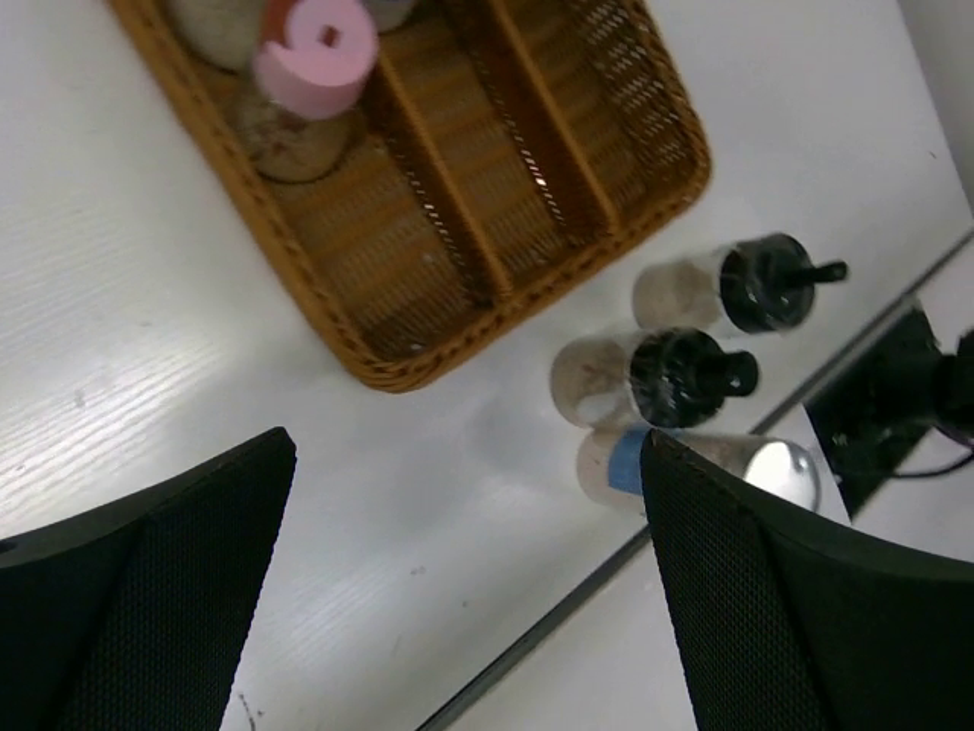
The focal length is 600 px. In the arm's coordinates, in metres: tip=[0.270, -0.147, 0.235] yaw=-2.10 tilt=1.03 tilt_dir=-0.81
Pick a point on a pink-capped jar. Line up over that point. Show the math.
Pink-capped jar: at (315, 57)
Where the gripper would land: (319, 429)
Error right in the picture: about -0.026 m
Error up in the picture: about 0.153 m
Picture right, in the arm's axes = (cos(yaw), sin(yaw)) = (cos(-2.10), sin(-2.10)) = (-0.505, -0.863)
Picture up, in the arm's axes = (-sin(yaw), cos(yaw)) = (0.863, -0.505)
Move = error right * picture right + error up * picture up = -0.026 * (-0.505, -0.863) + 0.153 * (0.863, -0.505) = (0.145, -0.055) m
New position = tip + move = (0.270, -0.147) + (0.145, -0.055) = (0.415, -0.202) m
Length of the move = sqrt(0.145^2 + (-0.055)^2) = 0.155 m
Lined up before the move (within 0.02 m)? 0.155 >= 0.02, so no
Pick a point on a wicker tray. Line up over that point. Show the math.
Wicker tray: at (528, 143)
Where the gripper would land: (319, 429)
Error right in the picture: about 0.125 m
Error up in the picture: about 0.189 m
Picture right, in the arm's axes = (cos(yaw), sin(yaw)) = (cos(-2.10), sin(-2.10)) = (-0.505, -0.863)
Picture up, in the arm's axes = (-sin(yaw), cos(yaw)) = (0.863, -0.505)
Move = error right * picture right + error up * picture up = 0.125 * (-0.505, -0.863) + 0.189 * (0.863, -0.505) = (0.100, -0.203) m
New position = tip + move = (0.270, -0.147) + (0.100, -0.203) = (0.370, -0.350) m
Length of the move = sqrt(0.100^2 + (-0.203)^2) = 0.226 m
Lined up before the move (within 0.02 m)? 0.226 >= 0.02, so no
